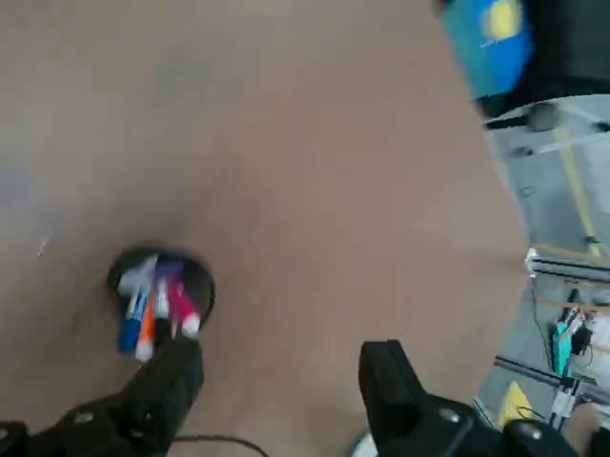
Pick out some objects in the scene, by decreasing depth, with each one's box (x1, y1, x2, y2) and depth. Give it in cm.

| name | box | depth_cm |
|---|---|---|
| teal object | [441, 0, 534, 98] | 116.9 |
| pink marker | [167, 278, 201, 338] | 32.1 |
| orange marker | [135, 289, 155, 362] | 30.7 |

